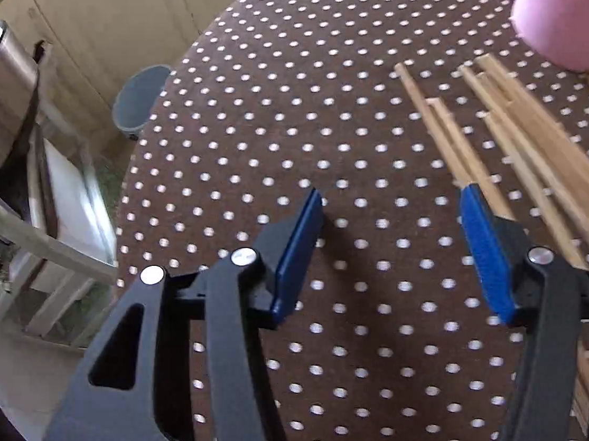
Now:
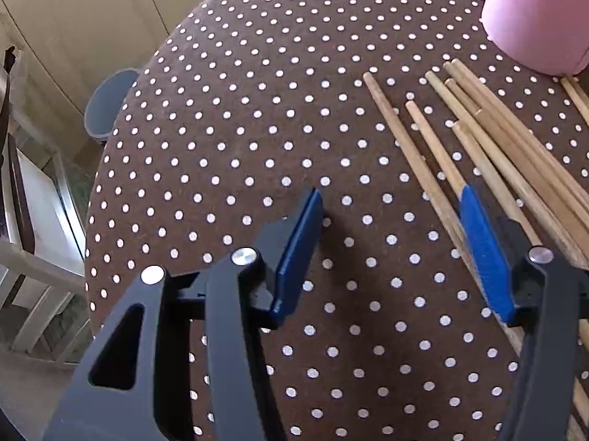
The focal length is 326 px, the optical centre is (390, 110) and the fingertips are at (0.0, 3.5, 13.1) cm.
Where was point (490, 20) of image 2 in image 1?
[520, 18]
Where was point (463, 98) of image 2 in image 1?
[494, 91]
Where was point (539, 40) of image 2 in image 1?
[566, 38]
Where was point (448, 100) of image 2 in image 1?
[480, 92]
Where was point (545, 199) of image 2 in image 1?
[572, 190]
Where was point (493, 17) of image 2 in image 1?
[523, 15]
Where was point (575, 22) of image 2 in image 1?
out of view
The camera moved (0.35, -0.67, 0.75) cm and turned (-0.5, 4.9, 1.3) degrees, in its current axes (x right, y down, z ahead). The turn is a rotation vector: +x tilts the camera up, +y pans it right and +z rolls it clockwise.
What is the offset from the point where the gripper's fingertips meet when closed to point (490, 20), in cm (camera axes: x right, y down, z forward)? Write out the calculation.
Same point in image 1: (520, 18)
Lens distortion: too large to triangulate
Depth ≈ 21.6 cm
Right of the camera ≈ 7.0 cm
Down from the camera ≈ -6.3 cm
From the fingertips = (right, down, depth) - fingertips = (7.0, -6.3, 21.6) - (0.0, 3.5, 13.1) = (7.0, -9.8, 8.5) cm
Between the fingers? no
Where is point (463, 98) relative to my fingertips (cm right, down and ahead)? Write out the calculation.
Same point in image 1: (494, 91)
Lens distortion: too large to triangulate
Depth ≈ 18.1 cm
Right of the camera = (x - centre x) · depth / focal length = (463 - 390) · 18.1 / 326 = 4.1 cm
Down from the camera = (y - centre y) · depth / focal length = (98 - 110) · 18.1 / 326 = -0.7 cm
From the fingertips = (right, down, depth) - fingertips = (4.1, -0.7, 18.1) - (0.0, 3.5, 13.1) = (4.1, -4.2, 5.0) cm
Between the fingers? no
